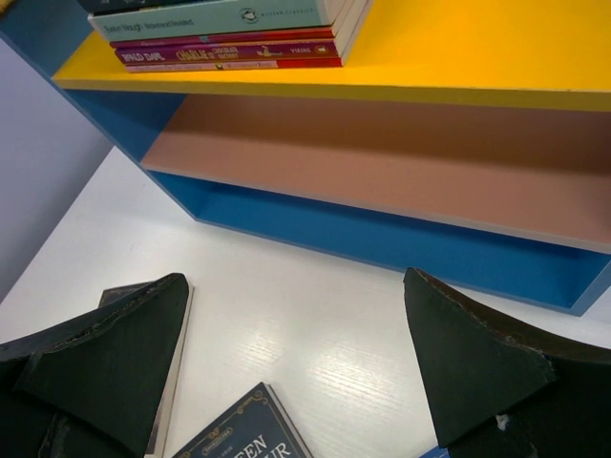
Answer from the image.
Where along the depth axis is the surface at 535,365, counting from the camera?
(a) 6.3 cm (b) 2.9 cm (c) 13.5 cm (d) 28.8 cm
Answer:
a
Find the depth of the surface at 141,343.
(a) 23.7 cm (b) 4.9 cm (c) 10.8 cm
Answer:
c
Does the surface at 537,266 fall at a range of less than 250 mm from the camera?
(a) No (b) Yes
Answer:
a
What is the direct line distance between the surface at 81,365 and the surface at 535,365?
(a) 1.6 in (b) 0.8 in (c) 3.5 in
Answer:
c
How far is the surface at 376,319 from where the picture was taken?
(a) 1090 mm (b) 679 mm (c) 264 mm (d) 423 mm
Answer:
d
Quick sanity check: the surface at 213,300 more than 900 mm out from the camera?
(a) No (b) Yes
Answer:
a
